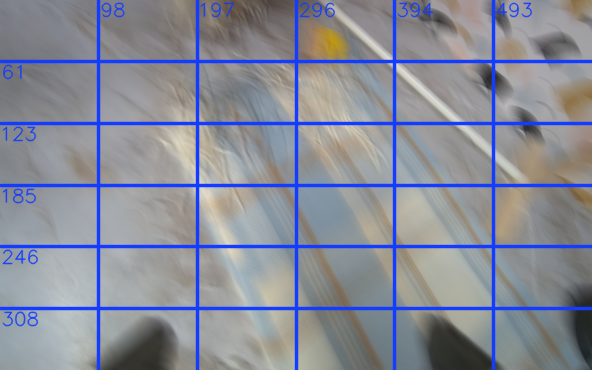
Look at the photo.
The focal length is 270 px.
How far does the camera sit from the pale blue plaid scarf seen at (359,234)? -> 31.6 centimetres
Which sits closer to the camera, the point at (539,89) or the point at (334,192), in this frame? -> the point at (334,192)
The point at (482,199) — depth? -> 39.6 centimetres
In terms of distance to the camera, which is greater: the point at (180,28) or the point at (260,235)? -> the point at (180,28)
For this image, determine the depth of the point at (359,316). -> 28.4 centimetres
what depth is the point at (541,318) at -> 32.2 centimetres
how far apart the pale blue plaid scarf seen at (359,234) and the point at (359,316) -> 8.2 centimetres
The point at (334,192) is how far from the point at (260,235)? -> 10.2 centimetres
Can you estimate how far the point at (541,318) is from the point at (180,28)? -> 58.7 centimetres
